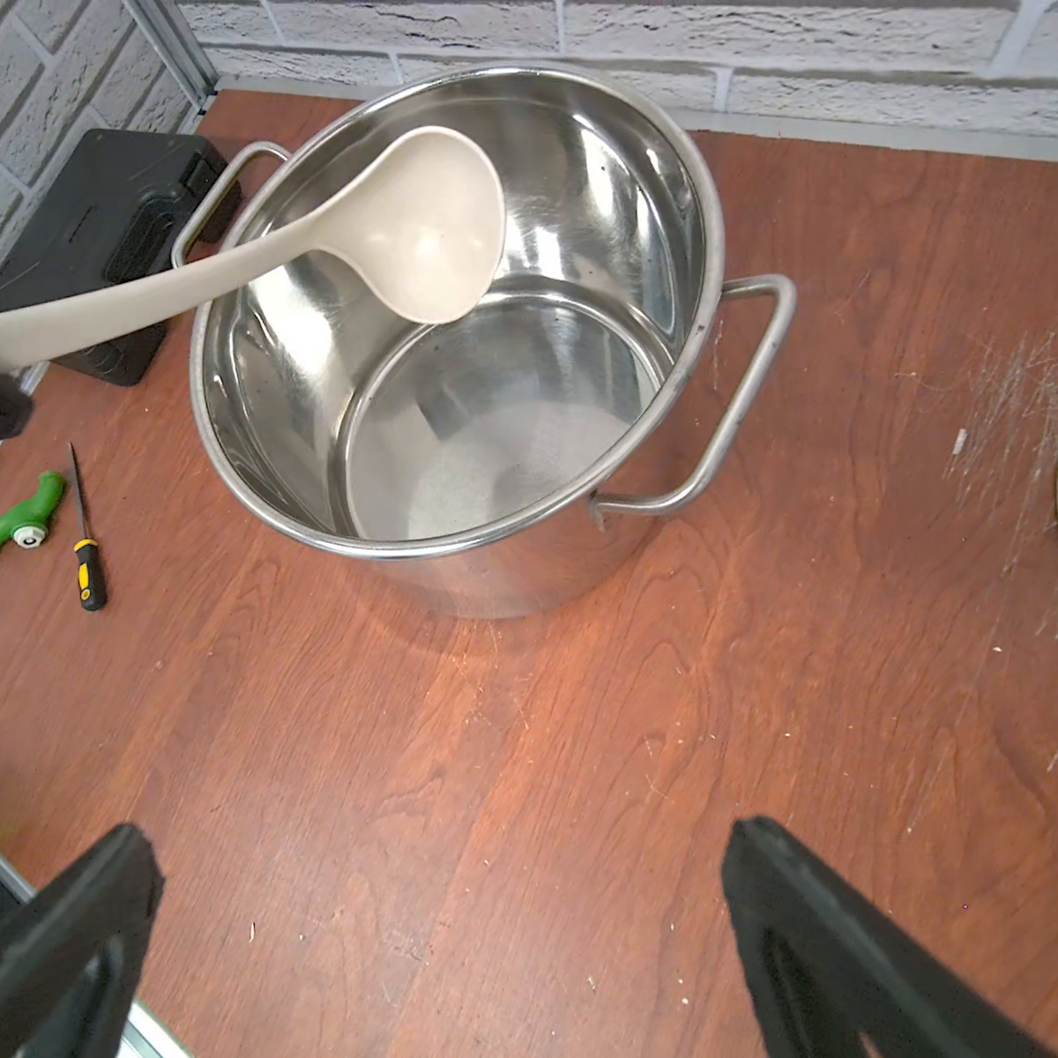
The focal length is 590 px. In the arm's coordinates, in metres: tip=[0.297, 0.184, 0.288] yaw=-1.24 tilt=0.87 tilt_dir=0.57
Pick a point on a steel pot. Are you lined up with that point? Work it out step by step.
Steel pot: at (616, 173)
Going straight down, the gripper lands at: (578, 796)
Offset right in the picture ≈ 0.050 m
Offset up in the picture ≈ 0.303 m
Picture right, in the arm's axes = (cos(yaw), sin(yaw)) = (cos(-1.24), sin(-1.24)) = (0.325, -0.946)
Picture up, in the arm's axes = (-sin(yaw), cos(yaw)) = (0.946, 0.325)
Move = offset right × picture right + offset up × picture up = 0.050 × (0.325, -0.946) + 0.303 × (0.946, 0.325) = (0.303, 0.051) m
Goal = tip + move = (0.297, 0.184) + (0.303, 0.051) = (0.600, 0.235) m
Distance to move = √(0.303² + 0.051²) = 0.307 m
Lined up (within 0.02 m)? 0.307 ≥ 0.02, so no
